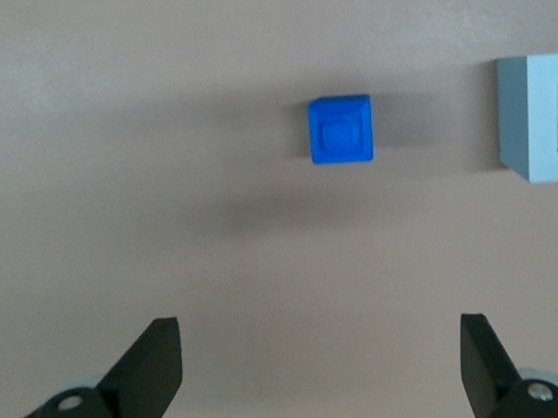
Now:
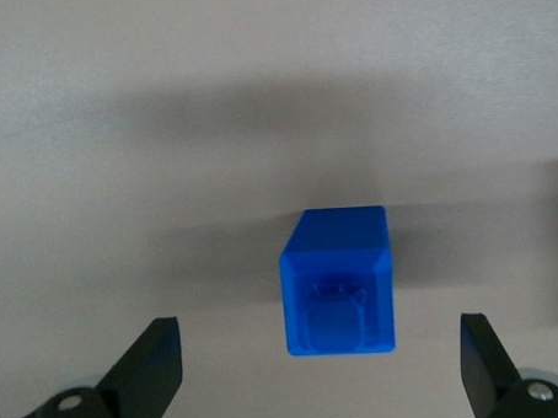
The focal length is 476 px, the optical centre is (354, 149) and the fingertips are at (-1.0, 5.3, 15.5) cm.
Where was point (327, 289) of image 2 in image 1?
[335, 120]
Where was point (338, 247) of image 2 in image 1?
[341, 101]
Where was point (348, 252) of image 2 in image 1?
[347, 102]
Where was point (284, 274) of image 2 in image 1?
[311, 115]
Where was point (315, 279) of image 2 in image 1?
[328, 117]
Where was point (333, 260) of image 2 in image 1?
[338, 106]
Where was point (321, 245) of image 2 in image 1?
[331, 101]
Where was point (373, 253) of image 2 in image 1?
[360, 104]
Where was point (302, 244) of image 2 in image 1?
[320, 102]
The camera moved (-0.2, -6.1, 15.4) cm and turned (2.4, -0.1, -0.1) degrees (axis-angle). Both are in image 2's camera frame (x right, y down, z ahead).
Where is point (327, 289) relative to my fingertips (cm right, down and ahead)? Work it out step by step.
Match in image 1: (335, 120)
Lens distortion: small
With the camera's turn undone = (335, 120) rotated by (-2.4, 0.1, 0.1) degrees = (336, 140)
Parallax in y = 140 - 289 = -149 px
Pixels from centre = 140 - 149 = -9 px
Depth = (focal length · move down - pixels from centre · move ahead) / parallax = (476 · (-6.1) - (-9) · 15.4) / (-149) = (-2903.6 - (-138.6)) / (-149) = -2765 / (-149) = 18.6 cm
Right of the camera = (x - centre x) · depth / focal length = (327 - 354) · 18.6 / 476 = -1.1 cm
Down from the camera = (y - centre y) · depth / focal length = (289 - 149) · 18.6 / 476 = 5.5 cm
Offset = (right, down, depth) - fingertips = (-1.1, 5.5, 18.6) - (-1.0, 5.3, 15.5) = (-0.1, 0.2, 3.1) cm
If I closed now, would that point be between the fingertips? no
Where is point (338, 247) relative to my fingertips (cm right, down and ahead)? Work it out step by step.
Match in image 1: (341, 101)
Lens distortion: small
With the camera's turn undone = (341, 101) rotated by (-2.4, 0.1, 0.1) degrees = (342, 121)
Parallax in y = 121 - 247 = -126 px
Pixels from centre = 121 - 149 = -28 px
Depth = (focal length · move down - pixels from centre · move ahead) / parallax = (476 · (-6.1) - (-28) · 15.4) / (-126) = (-2903.6 - (-431.2)) / (-126) = -2472.4 / (-126) = 19.6 cm
Right of the camera = (x - centre x) · depth / focal length = (338 - 354) · 19.6 / 476 = -0.7 cm
Down from the camera = (y - centre y) · depth / focal length = (247 - 149) · 19.6 / 476 = 4.0 cm
Offset = (right, down, depth) - fingertips = (-0.7, 4.0, 19.6) - (-1.0, 5.3, 15.5) = (0.3, -1.3, 4.1) cm
If I closed now, would that point be between the fingertips? no
